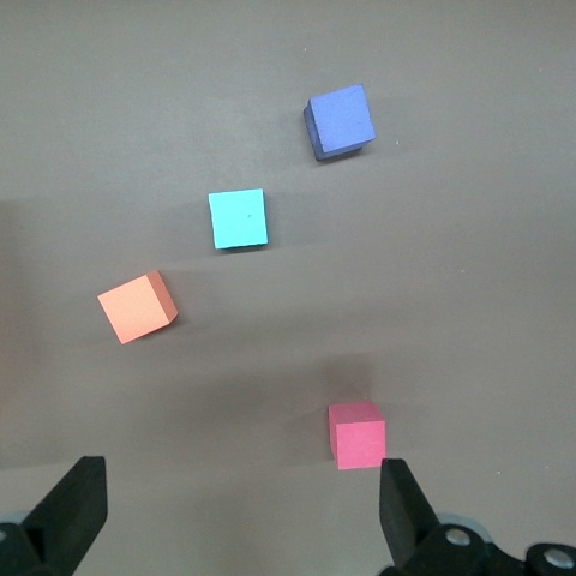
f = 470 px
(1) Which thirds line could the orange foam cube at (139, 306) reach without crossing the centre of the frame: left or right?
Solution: Left
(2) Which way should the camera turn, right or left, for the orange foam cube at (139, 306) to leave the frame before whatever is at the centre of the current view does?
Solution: Right
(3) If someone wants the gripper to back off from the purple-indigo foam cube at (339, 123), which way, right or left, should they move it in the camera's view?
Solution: Left
